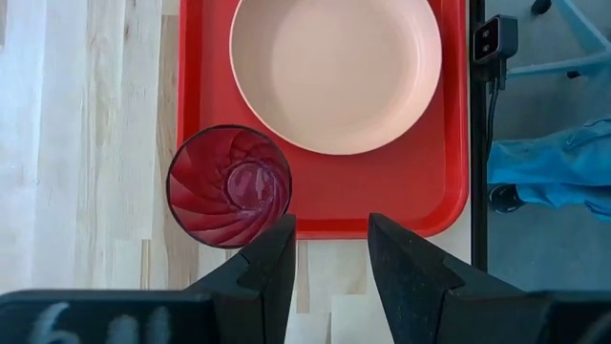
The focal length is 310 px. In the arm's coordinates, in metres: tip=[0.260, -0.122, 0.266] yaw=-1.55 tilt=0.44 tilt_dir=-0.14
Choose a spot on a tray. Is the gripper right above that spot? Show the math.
Tray: at (404, 181)
Where the gripper would land: (299, 210)
Offset right in the image ≈ 0.136 m
Offset up in the image ≈ 0.037 m
Image right, in the arm's axes = (cos(yaw), sin(yaw)) = (cos(-1.55), sin(-1.55)) = (0.021, -1.000)
Image up, in the arm's axes = (-sin(yaw), cos(yaw)) = (1.000, 0.021)
Move = offset right × image right + offset up × image up = 0.136 × (0.021, -1.000) + 0.037 × (1.000, 0.021) = (0.040, -0.135) m
Target = tip + move = (0.260, -0.122) + (0.040, -0.135) = (0.300, -0.257) m
Distance to move = √(0.040² + (-0.135)²) = 0.141 m
Lined up (within 0.02 m)? 0.141 ≥ 0.02, so no
